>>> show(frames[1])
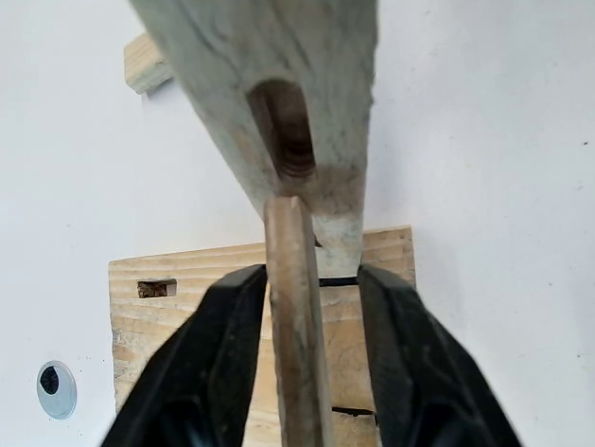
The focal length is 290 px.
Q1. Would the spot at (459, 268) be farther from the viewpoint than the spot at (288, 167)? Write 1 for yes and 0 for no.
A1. 1

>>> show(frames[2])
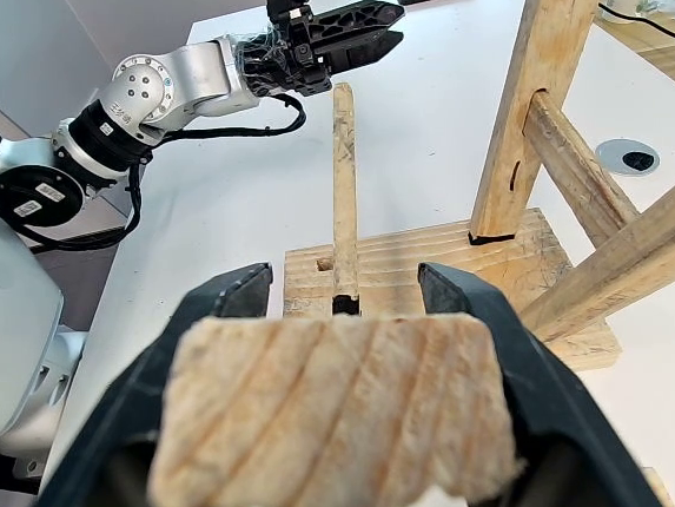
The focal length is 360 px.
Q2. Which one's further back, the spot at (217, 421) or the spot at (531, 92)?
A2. the spot at (531, 92)

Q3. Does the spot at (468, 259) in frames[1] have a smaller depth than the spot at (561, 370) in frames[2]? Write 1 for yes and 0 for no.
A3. 0

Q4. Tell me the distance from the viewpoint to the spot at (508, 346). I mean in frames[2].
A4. approximately 6.3cm

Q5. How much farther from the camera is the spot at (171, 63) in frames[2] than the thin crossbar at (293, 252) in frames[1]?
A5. 23.9cm

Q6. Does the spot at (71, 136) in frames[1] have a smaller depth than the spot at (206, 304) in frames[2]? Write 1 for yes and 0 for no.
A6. 0

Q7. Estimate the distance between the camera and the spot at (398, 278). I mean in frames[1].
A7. approximately 7.7cm

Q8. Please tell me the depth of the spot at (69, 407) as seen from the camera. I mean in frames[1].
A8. approximately 27.0cm

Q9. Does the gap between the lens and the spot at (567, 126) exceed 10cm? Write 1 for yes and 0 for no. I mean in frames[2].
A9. 1

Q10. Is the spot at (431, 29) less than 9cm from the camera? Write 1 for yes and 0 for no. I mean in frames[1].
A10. 0

